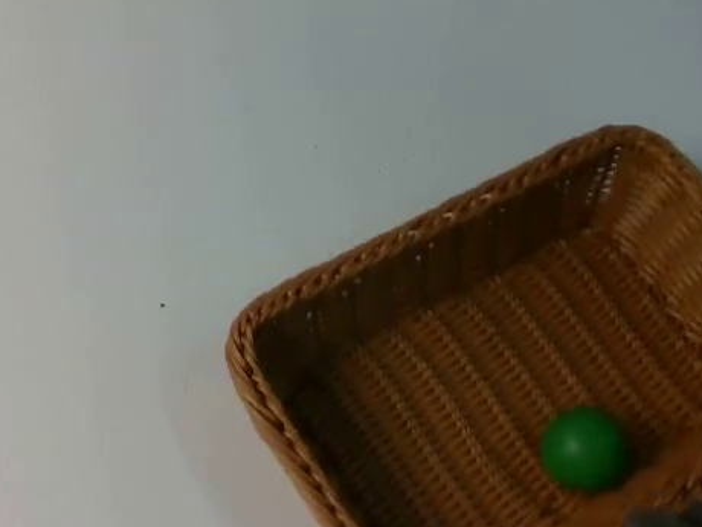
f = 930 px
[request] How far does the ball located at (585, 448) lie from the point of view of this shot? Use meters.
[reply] Approx. 0.469 meters
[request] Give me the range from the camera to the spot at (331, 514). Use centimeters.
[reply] Approx. 41.3 centimeters
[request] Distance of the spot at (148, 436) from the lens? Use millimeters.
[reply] Approx. 482 millimeters
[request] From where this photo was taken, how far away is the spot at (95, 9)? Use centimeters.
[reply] Approx. 62.2 centimeters
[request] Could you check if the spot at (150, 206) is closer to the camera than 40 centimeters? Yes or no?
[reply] No
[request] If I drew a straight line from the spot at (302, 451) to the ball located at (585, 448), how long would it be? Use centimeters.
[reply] Approx. 14.6 centimeters
